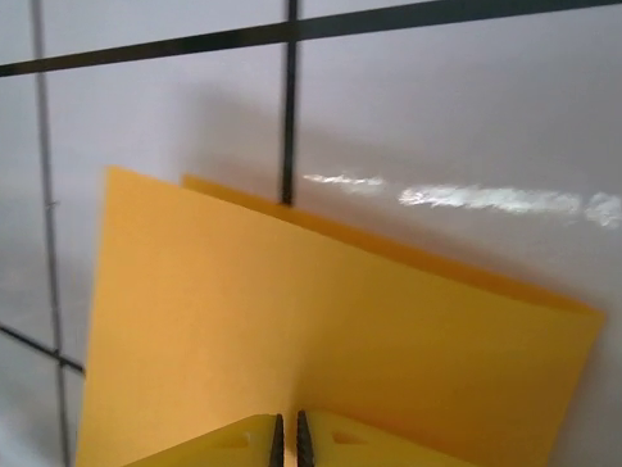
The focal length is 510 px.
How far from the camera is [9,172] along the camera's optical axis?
179 millimetres

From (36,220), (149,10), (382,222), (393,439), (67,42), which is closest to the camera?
(393,439)

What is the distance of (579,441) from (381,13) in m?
0.081

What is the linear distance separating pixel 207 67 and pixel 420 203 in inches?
2.38

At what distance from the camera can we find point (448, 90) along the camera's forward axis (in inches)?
3.49

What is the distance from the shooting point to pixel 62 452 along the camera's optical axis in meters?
0.183

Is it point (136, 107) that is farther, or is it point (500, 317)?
point (136, 107)

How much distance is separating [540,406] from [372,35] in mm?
70

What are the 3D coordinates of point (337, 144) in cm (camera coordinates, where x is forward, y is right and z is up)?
(10.2, 0.5, 1.8)

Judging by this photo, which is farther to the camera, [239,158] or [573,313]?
[239,158]

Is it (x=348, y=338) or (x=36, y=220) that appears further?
(x=36, y=220)

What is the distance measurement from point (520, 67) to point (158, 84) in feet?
0.283

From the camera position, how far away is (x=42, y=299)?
17.7cm

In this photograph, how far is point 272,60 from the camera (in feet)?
0.354

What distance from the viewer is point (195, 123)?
12.3 centimetres

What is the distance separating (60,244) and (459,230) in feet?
0.435

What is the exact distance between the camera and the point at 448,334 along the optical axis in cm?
8.4

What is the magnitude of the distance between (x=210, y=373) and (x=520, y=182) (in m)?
0.071

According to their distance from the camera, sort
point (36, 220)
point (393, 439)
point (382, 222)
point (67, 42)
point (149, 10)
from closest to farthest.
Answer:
point (393, 439)
point (382, 222)
point (149, 10)
point (67, 42)
point (36, 220)

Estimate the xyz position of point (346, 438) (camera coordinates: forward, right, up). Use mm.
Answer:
(79, 6, -32)

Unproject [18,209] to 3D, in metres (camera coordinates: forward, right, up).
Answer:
(0.178, -0.106, 0.009)

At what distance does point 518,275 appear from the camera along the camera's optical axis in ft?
0.281

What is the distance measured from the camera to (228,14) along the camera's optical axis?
0.370 ft
